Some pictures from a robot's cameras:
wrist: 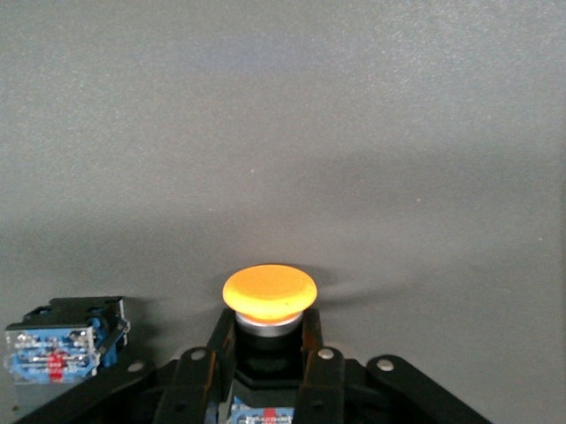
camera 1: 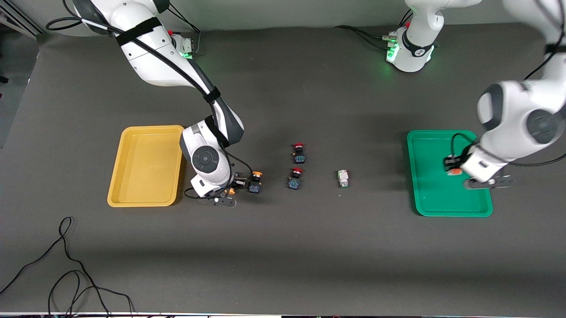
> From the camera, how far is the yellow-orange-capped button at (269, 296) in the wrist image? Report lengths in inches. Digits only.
5.5
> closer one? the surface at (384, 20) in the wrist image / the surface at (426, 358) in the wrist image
surface at (384, 20) in the wrist image
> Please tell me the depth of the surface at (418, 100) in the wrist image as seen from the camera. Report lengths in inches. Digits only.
5.9
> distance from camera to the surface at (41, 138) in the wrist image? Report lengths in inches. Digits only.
5.8
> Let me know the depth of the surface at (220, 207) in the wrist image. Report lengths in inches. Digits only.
6.1
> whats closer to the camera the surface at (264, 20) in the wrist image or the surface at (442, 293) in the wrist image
surface at (264, 20) in the wrist image
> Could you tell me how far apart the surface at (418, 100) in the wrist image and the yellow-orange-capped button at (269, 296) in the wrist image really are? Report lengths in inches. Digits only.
4.2
